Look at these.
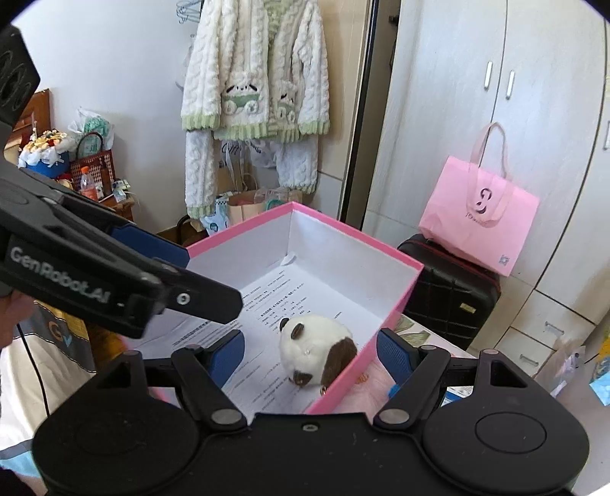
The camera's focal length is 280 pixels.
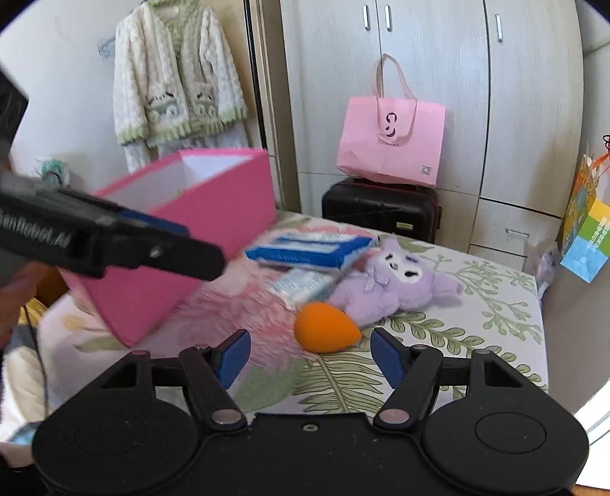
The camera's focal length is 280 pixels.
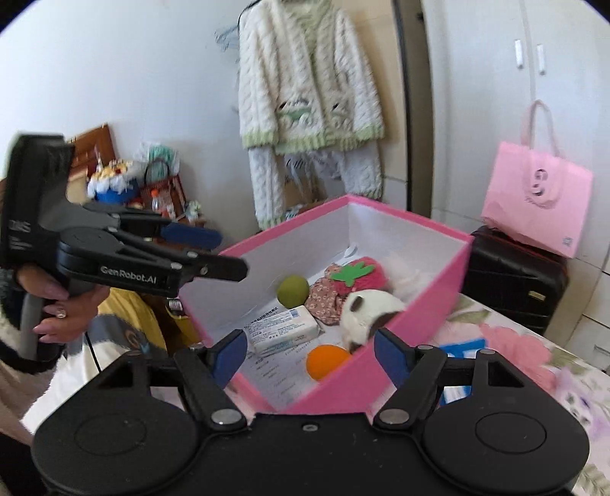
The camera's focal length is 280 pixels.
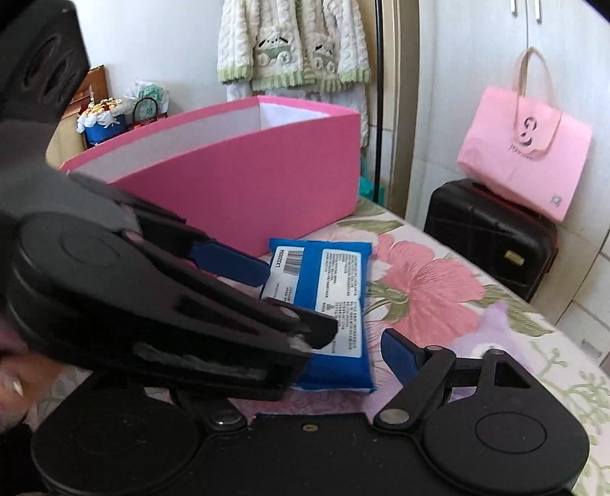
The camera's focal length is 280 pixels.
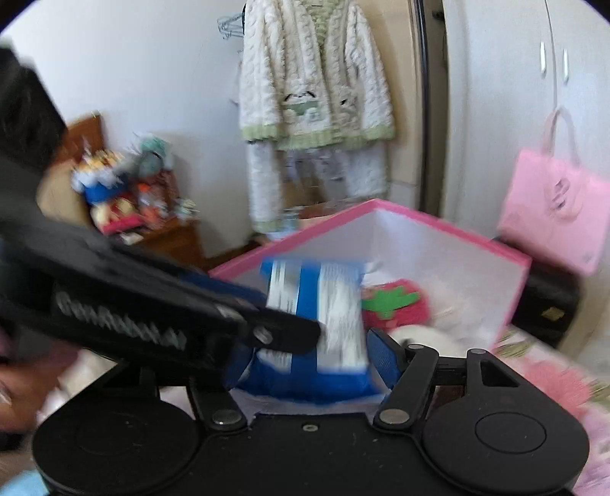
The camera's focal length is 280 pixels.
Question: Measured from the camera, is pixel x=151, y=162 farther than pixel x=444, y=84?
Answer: yes

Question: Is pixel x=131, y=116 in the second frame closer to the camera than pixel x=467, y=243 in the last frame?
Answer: no

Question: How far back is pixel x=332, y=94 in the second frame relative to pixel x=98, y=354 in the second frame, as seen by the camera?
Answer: 25 inches

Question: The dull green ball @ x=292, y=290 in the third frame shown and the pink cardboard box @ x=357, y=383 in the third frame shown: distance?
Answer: 7 inches

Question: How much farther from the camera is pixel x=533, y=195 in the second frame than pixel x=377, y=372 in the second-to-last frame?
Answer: 22 inches

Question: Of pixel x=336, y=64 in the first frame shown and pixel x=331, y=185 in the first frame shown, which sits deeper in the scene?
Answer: pixel x=331, y=185 in the first frame shown

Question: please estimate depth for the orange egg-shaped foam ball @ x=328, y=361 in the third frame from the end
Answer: 11 inches

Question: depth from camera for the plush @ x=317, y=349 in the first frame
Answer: 10 inches

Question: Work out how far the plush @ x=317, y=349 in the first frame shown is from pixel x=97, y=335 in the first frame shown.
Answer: 43 inches

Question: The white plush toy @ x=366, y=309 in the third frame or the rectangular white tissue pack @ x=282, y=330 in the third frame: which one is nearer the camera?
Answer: the white plush toy

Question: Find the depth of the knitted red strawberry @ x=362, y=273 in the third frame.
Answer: 13 inches

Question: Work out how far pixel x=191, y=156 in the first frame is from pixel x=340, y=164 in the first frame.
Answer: 24 inches

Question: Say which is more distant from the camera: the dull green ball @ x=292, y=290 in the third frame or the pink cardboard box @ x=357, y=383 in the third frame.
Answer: the dull green ball

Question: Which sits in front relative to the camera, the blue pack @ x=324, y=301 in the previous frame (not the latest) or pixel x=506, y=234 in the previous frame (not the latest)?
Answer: the blue pack @ x=324, y=301 in the previous frame (not the latest)

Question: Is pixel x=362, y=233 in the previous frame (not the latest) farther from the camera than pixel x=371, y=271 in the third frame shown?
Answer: no

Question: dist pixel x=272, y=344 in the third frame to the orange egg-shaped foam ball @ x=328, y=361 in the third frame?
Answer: 3 inches

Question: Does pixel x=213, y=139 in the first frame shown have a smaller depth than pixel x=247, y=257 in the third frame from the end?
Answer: no

